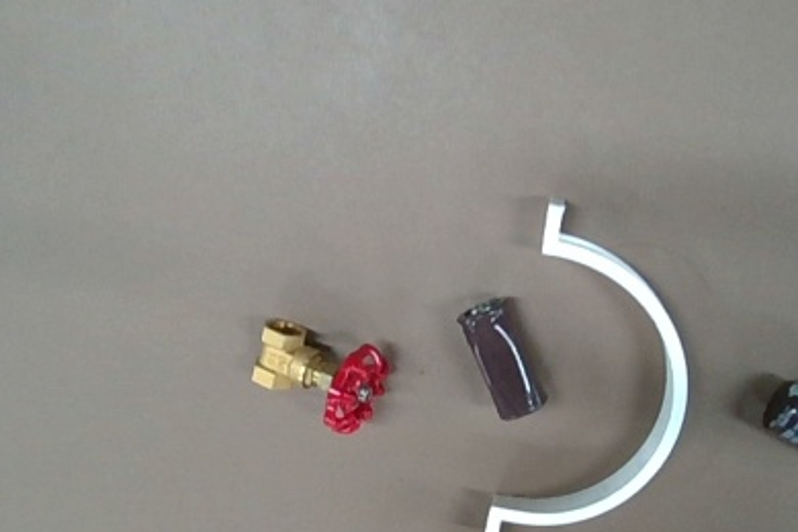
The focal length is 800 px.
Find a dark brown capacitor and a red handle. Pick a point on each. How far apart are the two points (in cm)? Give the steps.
Dark brown capacitor: pixel (488, 324), depth ≈ 42.4 cm
Red handle: pixel (359, 379), depth ≈ 42.5 cm
Difference across the image ≈ 7.5 cm
Depth difference = 42.5 - 42.4 = 0.1 cm
Distance = √(difference across the image² + depth difference²) = √(7.5² + 0.1²) = 7.5 cm
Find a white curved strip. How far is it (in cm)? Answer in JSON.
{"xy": [541, 512], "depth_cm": 44.7}
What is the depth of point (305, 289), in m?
0.46
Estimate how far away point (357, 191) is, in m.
0.44
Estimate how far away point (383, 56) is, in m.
0.42
